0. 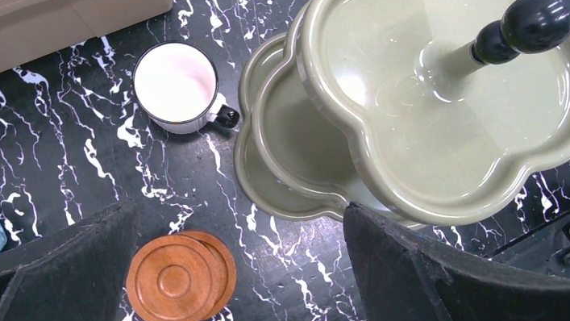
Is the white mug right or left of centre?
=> Left
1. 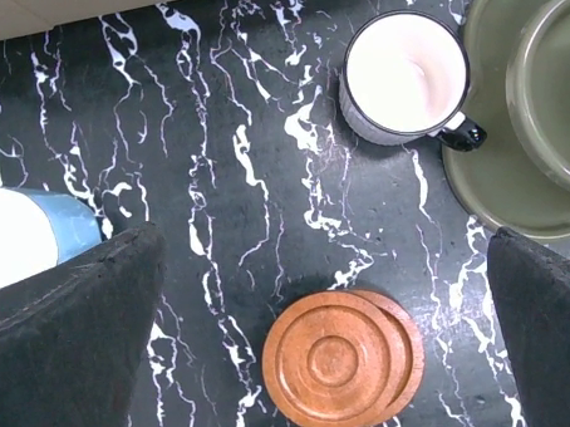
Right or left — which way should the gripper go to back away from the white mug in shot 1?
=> Left
